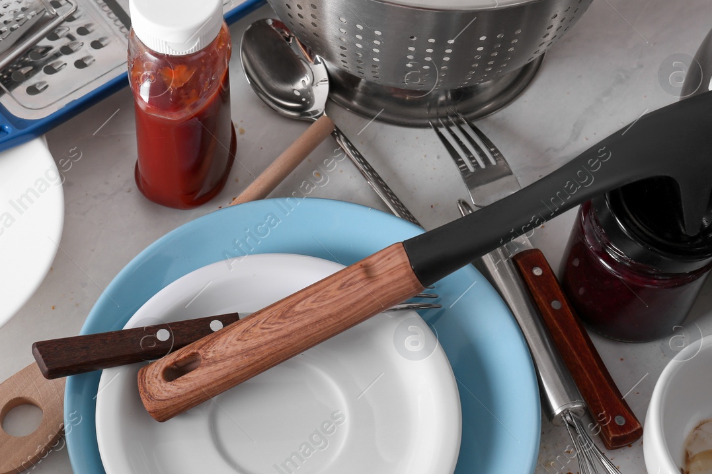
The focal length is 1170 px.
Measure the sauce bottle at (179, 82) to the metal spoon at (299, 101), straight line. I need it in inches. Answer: 4.4 in.
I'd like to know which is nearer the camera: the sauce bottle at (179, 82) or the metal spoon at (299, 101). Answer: The sauce bottle.
